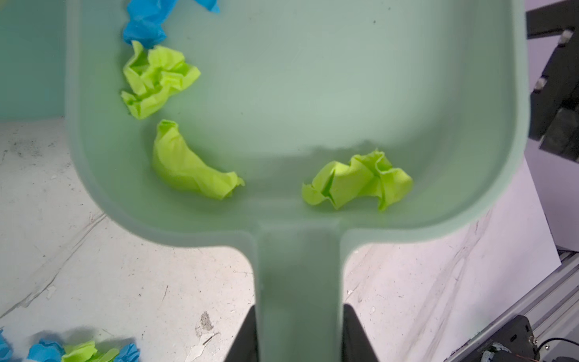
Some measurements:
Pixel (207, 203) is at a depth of 108 mm.
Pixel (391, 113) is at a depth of 102 mm.
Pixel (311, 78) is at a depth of 102 mm.
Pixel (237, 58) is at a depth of 102 mm.
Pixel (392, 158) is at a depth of 104 mm.
